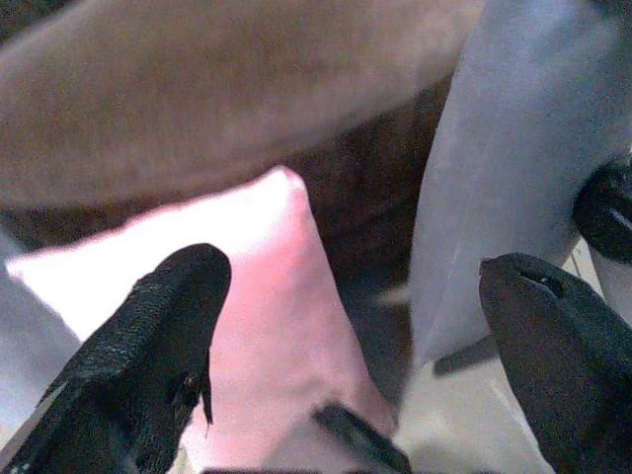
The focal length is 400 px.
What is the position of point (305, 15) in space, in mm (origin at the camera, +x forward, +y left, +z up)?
(321, 11, 177)

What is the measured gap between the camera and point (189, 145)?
314 mm

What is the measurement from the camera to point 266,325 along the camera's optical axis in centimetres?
32.7

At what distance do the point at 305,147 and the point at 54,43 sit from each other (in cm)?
26.6

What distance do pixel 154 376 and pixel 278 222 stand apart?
0.784 feet

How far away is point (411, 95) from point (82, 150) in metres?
0.280

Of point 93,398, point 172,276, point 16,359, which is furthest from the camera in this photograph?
point 16,359

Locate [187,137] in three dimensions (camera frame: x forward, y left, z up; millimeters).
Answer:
(313, 103, 76)

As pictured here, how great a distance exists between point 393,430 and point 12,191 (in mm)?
488

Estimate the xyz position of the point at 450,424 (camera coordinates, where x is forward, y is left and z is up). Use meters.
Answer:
(0.486, -0.160, -0.230)

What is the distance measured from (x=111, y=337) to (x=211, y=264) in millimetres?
31

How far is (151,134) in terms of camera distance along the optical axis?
0.317 meters

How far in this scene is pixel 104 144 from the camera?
12.78 inches

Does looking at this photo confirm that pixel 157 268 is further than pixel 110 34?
No

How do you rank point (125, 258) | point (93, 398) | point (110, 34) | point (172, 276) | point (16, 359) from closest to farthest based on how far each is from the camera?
point (93, 398), point (172, 276), point (125, 258), point (110, 34), point (16, 359)

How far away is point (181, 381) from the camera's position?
72 millimetres

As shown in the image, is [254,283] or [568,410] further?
[254,283]

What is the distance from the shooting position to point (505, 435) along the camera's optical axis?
1.540 ft

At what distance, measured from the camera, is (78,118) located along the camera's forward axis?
1.095ft

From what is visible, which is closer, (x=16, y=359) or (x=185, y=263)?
(x=185, y=263)

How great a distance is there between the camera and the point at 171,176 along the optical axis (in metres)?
0.327

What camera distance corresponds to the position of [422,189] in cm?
40.7

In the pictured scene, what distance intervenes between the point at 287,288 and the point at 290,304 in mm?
16
